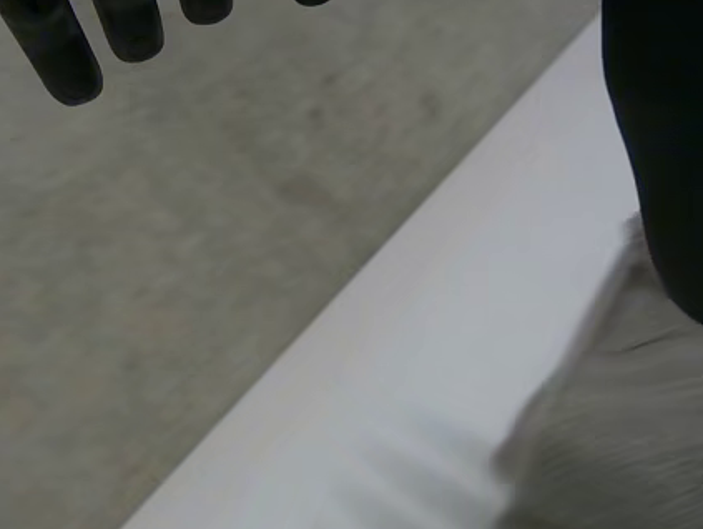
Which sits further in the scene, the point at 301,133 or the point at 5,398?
the point at 301,133

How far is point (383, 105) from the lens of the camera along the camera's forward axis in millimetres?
710

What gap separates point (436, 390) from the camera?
390 millimetres

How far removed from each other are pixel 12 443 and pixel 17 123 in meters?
0.284

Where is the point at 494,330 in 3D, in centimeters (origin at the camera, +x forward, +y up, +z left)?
(39.5, -3.9, -8.5)

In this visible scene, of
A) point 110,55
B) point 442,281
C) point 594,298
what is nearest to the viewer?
point 594,298

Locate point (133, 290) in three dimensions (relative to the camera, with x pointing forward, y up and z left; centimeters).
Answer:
(60.9, -2.4, 20.5)

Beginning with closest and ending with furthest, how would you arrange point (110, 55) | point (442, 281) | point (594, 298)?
point (594, 298)
point (442, 281)
point (110, 55)

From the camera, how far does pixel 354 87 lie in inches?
27.46

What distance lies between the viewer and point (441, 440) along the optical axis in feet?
1.140

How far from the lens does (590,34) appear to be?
2.545 ft

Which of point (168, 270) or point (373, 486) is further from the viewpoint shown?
point (168, 270)

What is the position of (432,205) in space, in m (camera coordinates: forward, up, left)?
(0.688, 0.062, -0.085)

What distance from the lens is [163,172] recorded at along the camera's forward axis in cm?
62.0

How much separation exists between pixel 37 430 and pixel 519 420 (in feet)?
1.479

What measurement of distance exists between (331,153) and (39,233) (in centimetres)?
29.6

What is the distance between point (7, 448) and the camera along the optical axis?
1.858 feet

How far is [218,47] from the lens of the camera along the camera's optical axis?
0.641 m

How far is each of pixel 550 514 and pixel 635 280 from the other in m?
0.135

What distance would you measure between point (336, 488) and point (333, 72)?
455 millimetres

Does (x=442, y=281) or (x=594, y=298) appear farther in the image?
(x=442, y=281)

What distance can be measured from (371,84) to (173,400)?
38.7 centimetres

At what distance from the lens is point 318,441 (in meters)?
0.444
